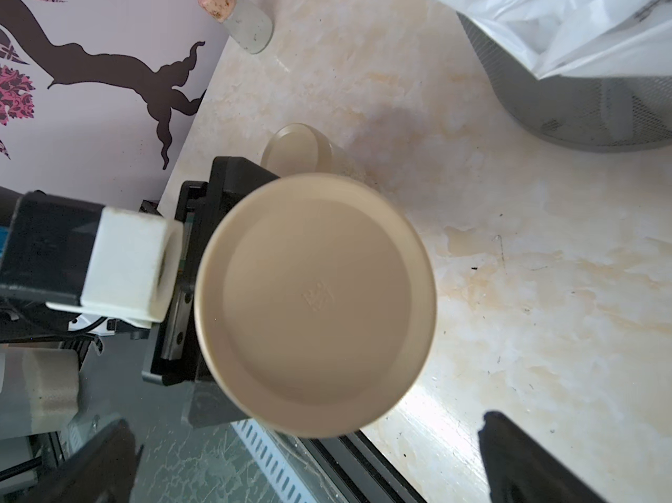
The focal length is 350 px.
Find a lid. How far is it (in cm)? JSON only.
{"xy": [315, 294], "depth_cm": 11.3}
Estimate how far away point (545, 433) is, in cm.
29.4
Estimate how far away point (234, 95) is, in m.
0.631
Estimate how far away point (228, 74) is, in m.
0.653
